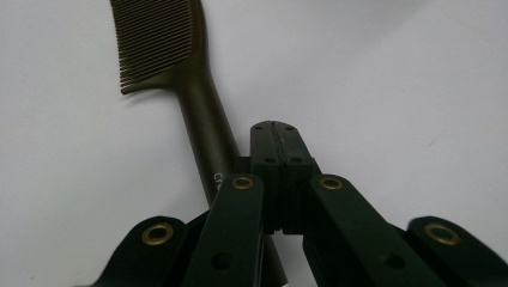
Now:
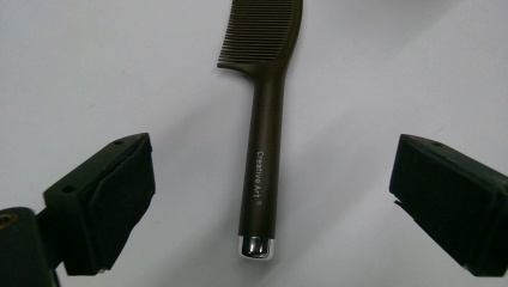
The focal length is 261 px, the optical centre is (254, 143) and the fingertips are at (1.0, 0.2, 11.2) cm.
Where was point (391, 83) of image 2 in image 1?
[365, 82]
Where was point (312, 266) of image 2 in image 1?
out of view
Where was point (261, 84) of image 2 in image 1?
[184, 90]
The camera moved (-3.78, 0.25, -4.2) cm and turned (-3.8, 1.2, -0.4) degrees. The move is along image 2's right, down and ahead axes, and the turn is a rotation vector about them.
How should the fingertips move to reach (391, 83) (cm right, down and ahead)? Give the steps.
Match in image 1: (365, 82)
Lens distortion: small
Corrected for the turn = (365, 82) rotated by (3.8, -1.2, 0.4) degrees = (361, 65)
Parallax in x = 361 − 391 = -30 px
Pixels from centre = 361 − 254 = 107 px
Depth = (focal length × move right − pixels from centre × move ahead) ÷ parallax = (261 × (-3.78) − 107 × (-4.2)) ÷ (-30) = (-986.58 − (-449.4)) ÷ (-30) = -537.18 ÷ (-30) = 17.9 cm
Right of the camera = (x − centre x) × depth ÷ focal length = (391 − 254) × 17.9 ÷ 261 = 9.4 cm
Down from the camera = (y − centre y) × depth ÷ focal length = (83 − 143) × 17.9 ÷ 261 = -4.1 cm
From the fingertips = (right, down, depth) − fingertips = (9.4, -4.1, 17.9) − (1.0, 0.2, 11.2) = (8.4, -4.3, 6.7) cm
If I closed now, would that point be between the fingertips? no
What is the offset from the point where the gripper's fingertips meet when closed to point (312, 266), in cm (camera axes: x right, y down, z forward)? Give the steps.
Match in image 1: out of view, so can't triangulate
Depth by eye ≈ 14.2 cm
Right of the camera = (x − centre x) × depth ÷ focal length = (312 − 254) × 14.2 ÷ 261 = 3.2 cm
Down from the camera = (y − centre y) × depth ÷ focal length = (266 − 143) × 14.2 ÷ 261 = 6.7 cm
From the fingertips = (right, down, depth) − fingertips = (3.2, 6.7, 14.2) − (1.0, 0.2, 11.2) = (2.2, 6.5, 3.0) cm
If I closed now, would that point be between the fingertips? no
